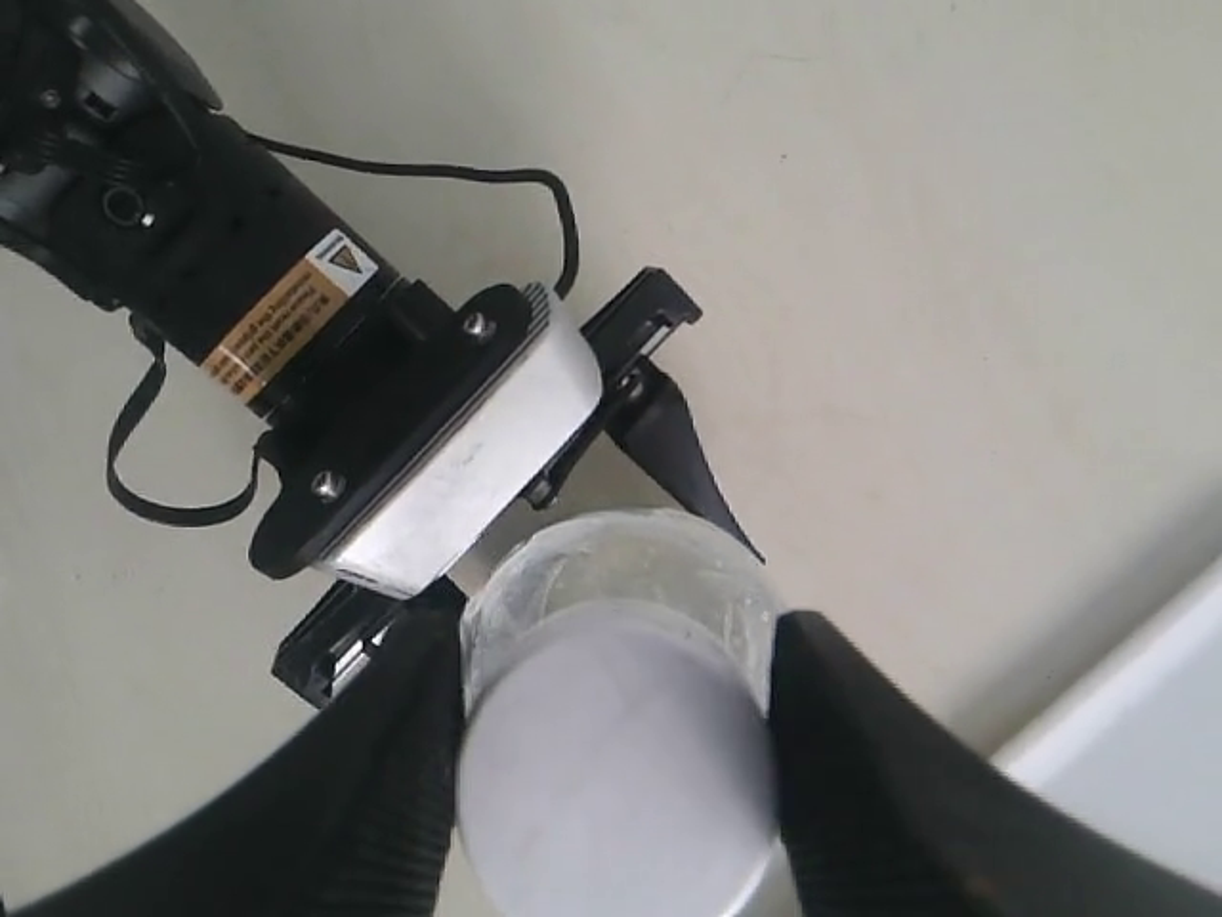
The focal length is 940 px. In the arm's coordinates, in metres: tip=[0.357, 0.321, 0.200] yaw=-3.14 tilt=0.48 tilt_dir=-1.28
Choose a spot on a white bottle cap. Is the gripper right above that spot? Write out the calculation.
White bottle cap: at (617, 778)
Going straight down, the gripper lands at: (619, 686)
Offset right in the picture ≈ 0.004 m
Offset up in the picture ≈ -0.003 m
Picture right, in the arm's axes = (cos(yaw), sin(yaw)) = (cos(-3.14), sin(-3.14)) = (-1.000, -0.002)
Picture up, in the arm's axes = (-sin(yaw), cos(yaw)) = (0.002, -1.000)
Move = offset right × picture right + offset up × picture up = 0.004 × (-1.000, -0.002) + (-0.003) × (0.002, -1.000) = (-0.004, 0.003) m
Target = tip + move = (0.357, 0.321) + (-0.004, 0.003) = (0.353, 0.324) m
Distance to move = √((-0.004)² + 0.003²) = 0.005 m
Lined up (within 0.02 m)? 0.005 < 0.02, so yes
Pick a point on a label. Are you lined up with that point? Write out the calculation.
Label: at (337, 268)
Going straight down, the gripper lands at: (619, 686)
Offset right in the picture ≈ -0.091 m
Offset up in the picture ≈ 0.087 m
Picture right, in the arm's axes = (cos(yaw), sin(yaw)) = (cos(-3.14), sin(-3.14)) = (-1.000, -0.002)
Picture up, in the arm's axes = (-sin(yaw), cos(yaw)) = (0.002, -1.000)
Move = offset right × picture right + offset up × picture up = -0.091 × (-1.000, -0.002) + 0.087 × (0.002, -1.000) = (0.091, -0.087) m
Target = tip + move = (0.357, 0.321) + (0.091, -0.087) = (0.448, 0.234) m
Distance to move = √(0.091² + (-0.087)²) = 0.126 m
Lined up (within 0.02 m)? 0.126 ≥ 0.02, so no
